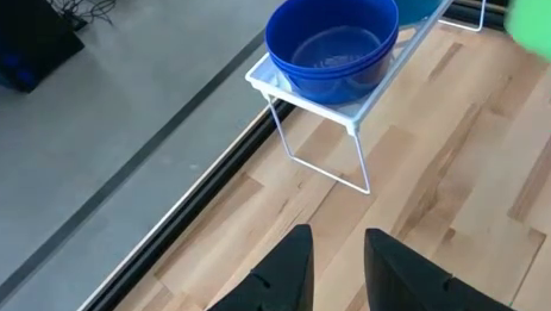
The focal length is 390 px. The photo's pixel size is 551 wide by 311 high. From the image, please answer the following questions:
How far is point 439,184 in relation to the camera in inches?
17.47

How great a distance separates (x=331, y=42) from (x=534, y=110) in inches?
11.20

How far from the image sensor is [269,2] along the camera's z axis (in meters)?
2.30

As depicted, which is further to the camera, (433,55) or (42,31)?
(42,31)

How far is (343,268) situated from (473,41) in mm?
393

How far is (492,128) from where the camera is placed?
1.528ft

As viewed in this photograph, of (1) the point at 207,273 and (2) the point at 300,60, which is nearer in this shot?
(2) the point at 300,60

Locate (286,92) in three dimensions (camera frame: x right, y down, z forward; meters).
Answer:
(0.011, -0.061, 0.378)

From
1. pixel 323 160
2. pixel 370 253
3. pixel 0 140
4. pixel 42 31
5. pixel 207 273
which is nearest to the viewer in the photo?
pixel 370 253

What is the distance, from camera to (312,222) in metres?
0.46

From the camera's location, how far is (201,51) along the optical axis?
7.209 ft

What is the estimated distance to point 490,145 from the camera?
45.3cm

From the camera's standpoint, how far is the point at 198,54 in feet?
7.18

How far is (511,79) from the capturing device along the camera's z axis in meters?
0.50

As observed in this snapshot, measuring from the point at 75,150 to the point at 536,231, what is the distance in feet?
6.72

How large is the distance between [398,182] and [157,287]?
12.56 inches

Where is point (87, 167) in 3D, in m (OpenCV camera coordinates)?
(-0.887, 0.059, 1.897)

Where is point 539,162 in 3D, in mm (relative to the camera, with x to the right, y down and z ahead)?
(307, 8, 422)

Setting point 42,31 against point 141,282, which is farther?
point 42,31

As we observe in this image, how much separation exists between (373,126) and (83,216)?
5.139ft

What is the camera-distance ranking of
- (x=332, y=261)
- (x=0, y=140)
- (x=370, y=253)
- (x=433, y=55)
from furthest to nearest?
(x=0, y=140)
(x=433, y=55)
(x=332, y=261)
(x=370, y=253)

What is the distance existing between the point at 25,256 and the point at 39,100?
1.03 meters

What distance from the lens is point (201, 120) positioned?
1.87 metres
